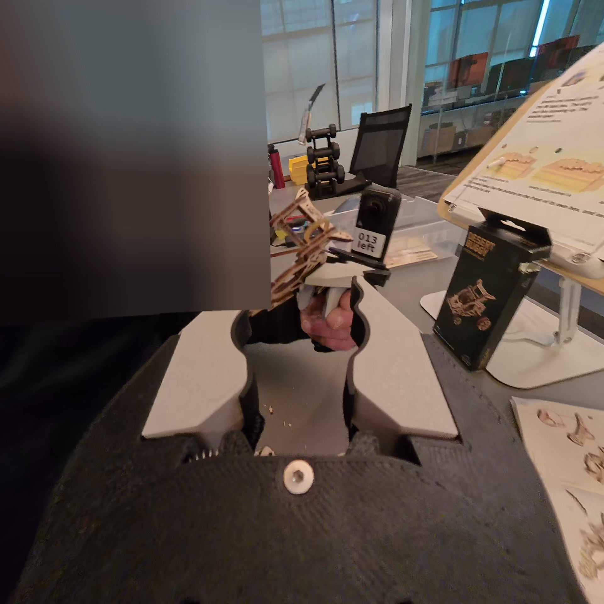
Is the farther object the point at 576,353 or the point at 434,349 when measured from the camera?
the point at 576,353

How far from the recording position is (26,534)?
0.195 meters

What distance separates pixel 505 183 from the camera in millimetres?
359

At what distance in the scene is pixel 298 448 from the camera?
1.011 ft

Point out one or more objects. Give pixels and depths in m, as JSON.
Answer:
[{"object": "black kit box", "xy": [483, 300], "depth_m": 0.317}]

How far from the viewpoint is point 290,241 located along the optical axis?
2.605ft

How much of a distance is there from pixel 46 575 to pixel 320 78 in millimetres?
5691

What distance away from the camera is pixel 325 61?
4160 mm

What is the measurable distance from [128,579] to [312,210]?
0.608ft

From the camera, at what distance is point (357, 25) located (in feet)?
13.110

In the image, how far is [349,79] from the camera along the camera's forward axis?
4.336 metres

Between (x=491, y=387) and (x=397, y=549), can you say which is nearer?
(x=397, y=549)

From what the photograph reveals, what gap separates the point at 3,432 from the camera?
0.651 ft

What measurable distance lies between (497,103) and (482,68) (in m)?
0.622

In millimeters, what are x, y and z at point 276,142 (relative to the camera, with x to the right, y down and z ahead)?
(-458, -2917, 4640)

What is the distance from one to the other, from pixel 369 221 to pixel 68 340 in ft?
1.133

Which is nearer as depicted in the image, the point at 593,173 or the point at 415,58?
the point at 593,173

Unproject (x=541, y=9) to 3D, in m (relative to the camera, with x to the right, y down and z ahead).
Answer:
(3.637, -4.440, 3.848)
